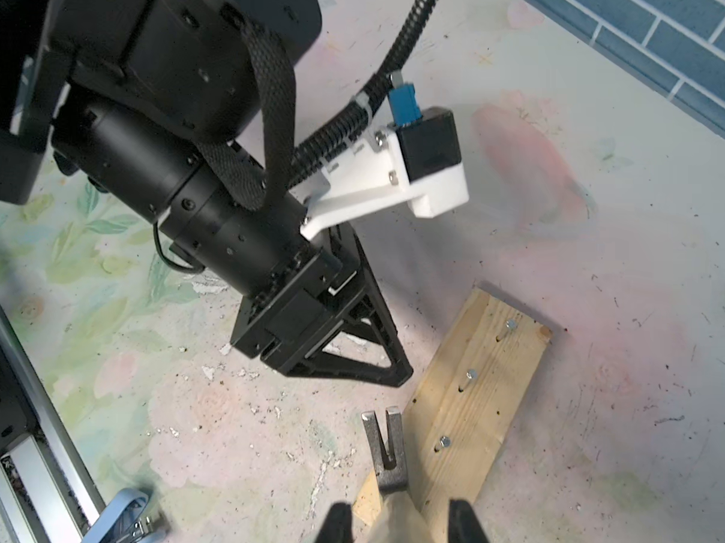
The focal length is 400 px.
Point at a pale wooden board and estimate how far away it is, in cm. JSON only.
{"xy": [470, 413], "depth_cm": 32.9}
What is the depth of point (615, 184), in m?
0.454
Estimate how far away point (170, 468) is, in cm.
35.3
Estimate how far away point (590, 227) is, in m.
0.435
